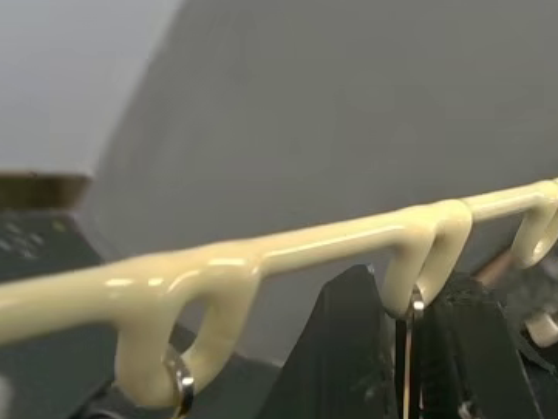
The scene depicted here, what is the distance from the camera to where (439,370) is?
0.228 feet

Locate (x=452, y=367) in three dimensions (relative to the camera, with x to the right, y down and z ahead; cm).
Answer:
(2.0, 1.8, 6.7)

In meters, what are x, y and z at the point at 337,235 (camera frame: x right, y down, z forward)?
(0.007, 0.003, 0.077)

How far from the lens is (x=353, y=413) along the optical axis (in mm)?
63

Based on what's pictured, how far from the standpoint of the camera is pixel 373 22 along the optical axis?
812mm

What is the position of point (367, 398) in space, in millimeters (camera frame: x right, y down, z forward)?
(9, 20, 64)

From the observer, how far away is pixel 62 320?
0.064 metres

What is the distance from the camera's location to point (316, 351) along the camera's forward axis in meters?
0.074

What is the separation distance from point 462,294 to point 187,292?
0.035 meters

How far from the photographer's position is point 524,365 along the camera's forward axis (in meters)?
0.067

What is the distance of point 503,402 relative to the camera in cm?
6.1

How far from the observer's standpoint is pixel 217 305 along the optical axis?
2.89 inches

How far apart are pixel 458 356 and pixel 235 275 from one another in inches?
1.08

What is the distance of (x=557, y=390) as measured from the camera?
0.215 feet
